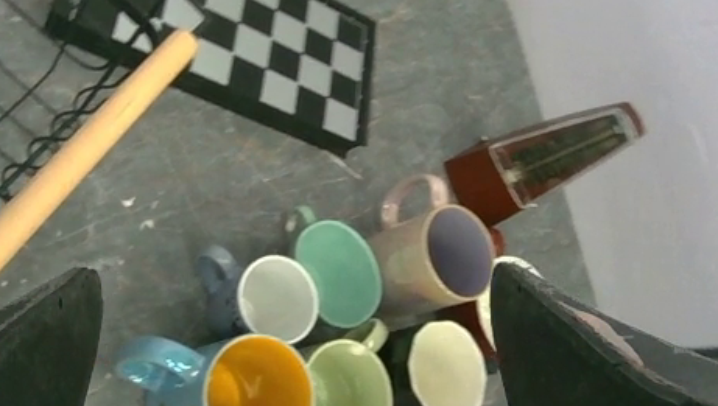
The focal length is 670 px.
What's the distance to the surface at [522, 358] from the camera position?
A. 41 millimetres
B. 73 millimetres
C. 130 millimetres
C
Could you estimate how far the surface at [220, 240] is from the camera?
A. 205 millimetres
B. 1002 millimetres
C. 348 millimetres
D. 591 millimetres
D
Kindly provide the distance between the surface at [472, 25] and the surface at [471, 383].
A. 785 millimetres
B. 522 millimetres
B
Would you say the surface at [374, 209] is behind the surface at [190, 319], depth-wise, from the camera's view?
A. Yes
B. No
A
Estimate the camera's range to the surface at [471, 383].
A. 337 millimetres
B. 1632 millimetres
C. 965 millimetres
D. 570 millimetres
D
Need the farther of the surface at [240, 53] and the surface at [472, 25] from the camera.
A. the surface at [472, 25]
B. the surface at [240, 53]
A
